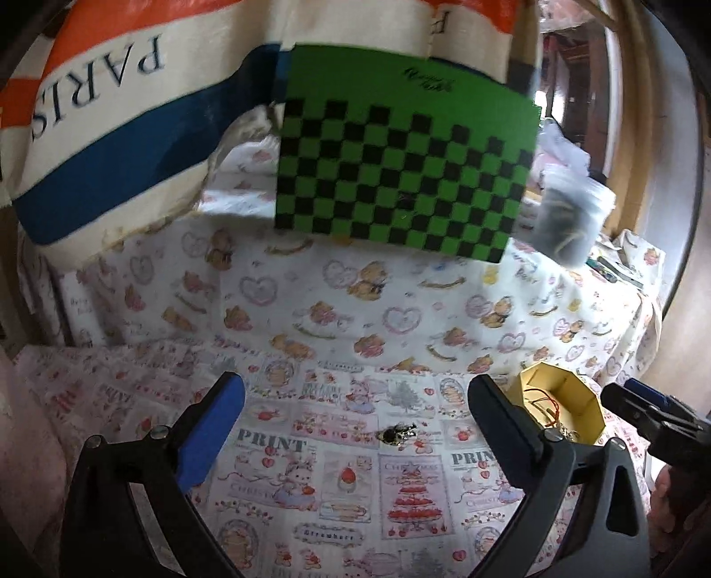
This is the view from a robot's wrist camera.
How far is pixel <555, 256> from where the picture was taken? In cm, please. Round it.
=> 24 centimetres
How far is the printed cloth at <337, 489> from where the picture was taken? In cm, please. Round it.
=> 16 centimetres
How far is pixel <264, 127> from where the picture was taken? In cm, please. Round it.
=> 14 centimetres
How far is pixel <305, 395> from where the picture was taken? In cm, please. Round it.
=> 23 centimetres
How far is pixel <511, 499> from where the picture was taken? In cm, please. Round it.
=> 15 centimetres
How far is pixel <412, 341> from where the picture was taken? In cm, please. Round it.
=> 26 centimetres
